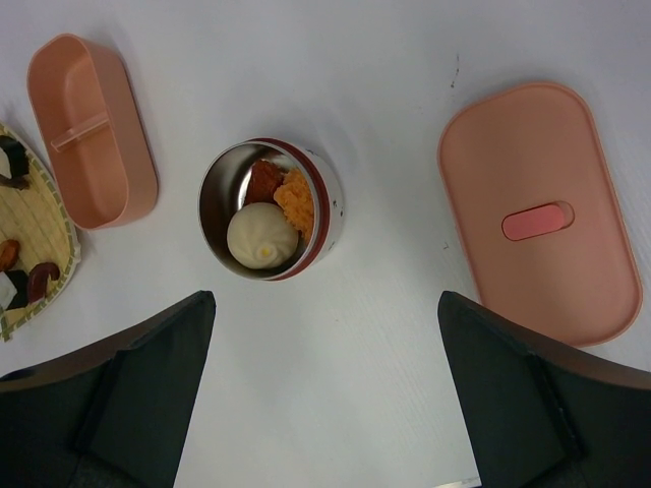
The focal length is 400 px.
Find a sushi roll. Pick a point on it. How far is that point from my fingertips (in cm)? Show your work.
Where the fingertips would meet: pixel (324, 300), depth ≈ 14.9 cm
Sushi roll: pixel (12, 280), depth ≈ 50.0 cm
Forward = object depth − fingertip depth = 50.0 − 14.9 = 35.1 cm
Right of the fingertips ≈ -40.1 cm
Down from the fingertips ≈ 2.1 cm
Distance = √(forward² + right² + down²) = √(35.1² + (-40.1)² + 2.1²) = 53.3 cm
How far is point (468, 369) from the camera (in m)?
0.119
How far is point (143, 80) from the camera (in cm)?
40.2
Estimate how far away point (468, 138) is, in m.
0.291
